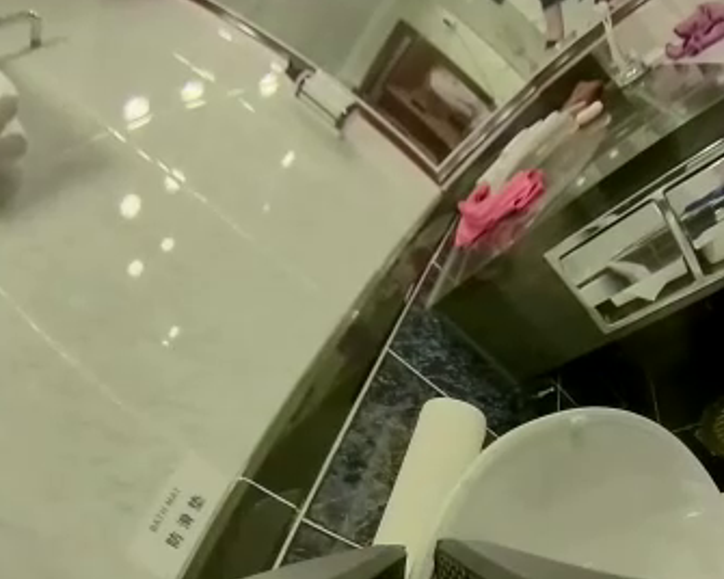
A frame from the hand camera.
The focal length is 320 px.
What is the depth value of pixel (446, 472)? 27.9cm
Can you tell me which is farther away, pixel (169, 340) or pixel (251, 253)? pixel (251, 253)
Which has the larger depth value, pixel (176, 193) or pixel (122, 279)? pixel (176, 193)
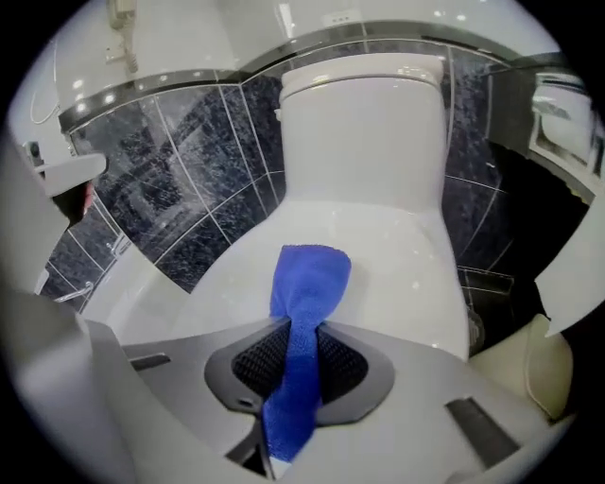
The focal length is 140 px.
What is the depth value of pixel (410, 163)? 21.5cm
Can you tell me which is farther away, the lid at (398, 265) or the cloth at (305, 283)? the lid
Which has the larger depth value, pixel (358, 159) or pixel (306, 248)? pixel (358, 159)
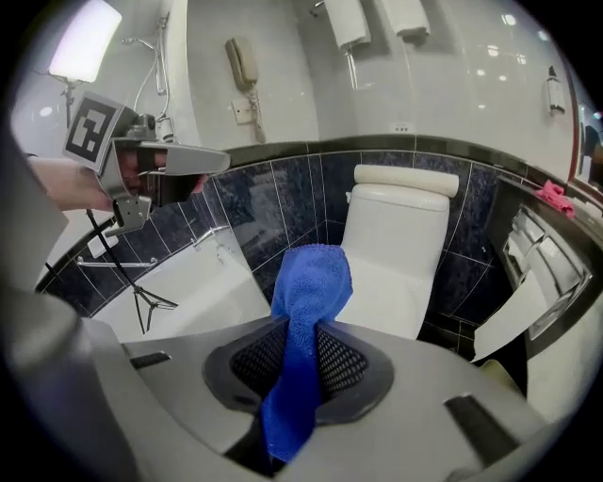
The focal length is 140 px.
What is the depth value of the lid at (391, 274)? 48.8cm
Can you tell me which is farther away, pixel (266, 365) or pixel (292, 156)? pixel (292, 156)
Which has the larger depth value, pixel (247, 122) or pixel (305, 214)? pixel (305, 214)
